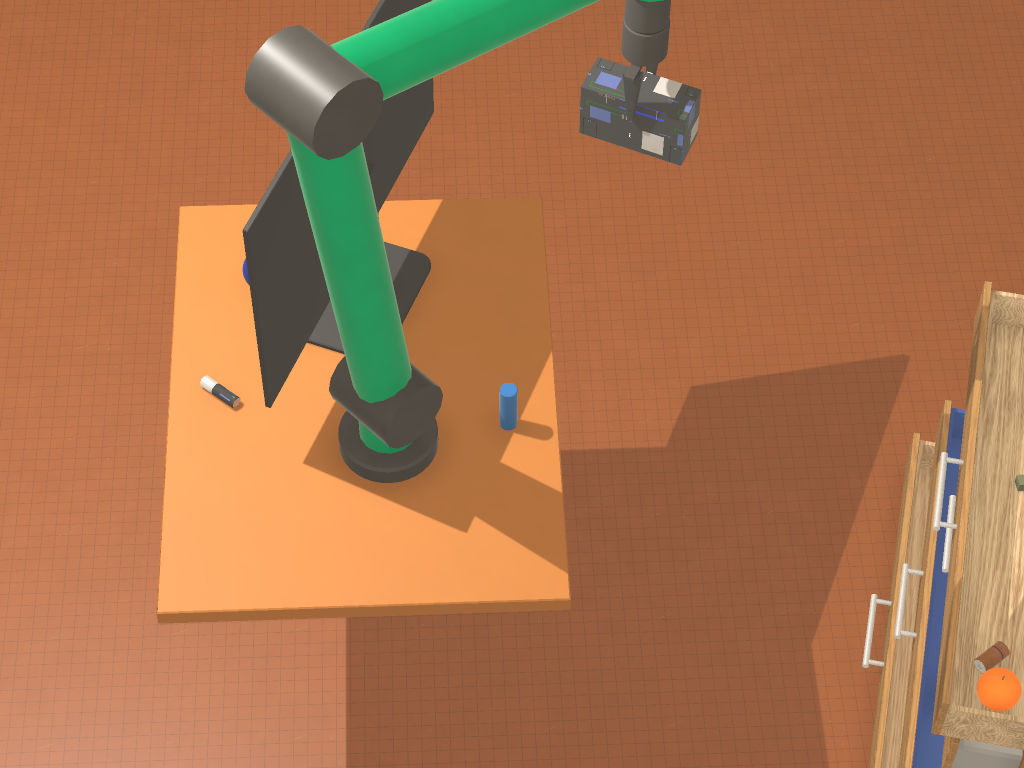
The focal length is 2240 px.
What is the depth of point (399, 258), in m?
3.443
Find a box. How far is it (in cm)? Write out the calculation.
Position in the image: (654, 114)
Edge pixels: (581, 92), (697, 129)
Size in the image = sqrt((697 - 581)^2 + (129 - 92)^2) = 122 px
Real size: about 17.3 cm
Depth = focal length * real size / size in the image = 2240 * 17.3 / 122 = 317.6 cm
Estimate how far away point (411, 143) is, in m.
3.430
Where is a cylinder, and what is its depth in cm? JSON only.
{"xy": [508, 406], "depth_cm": 321.3}
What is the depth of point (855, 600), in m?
3.949
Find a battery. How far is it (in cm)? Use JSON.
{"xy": [220, 391], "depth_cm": 327.7}
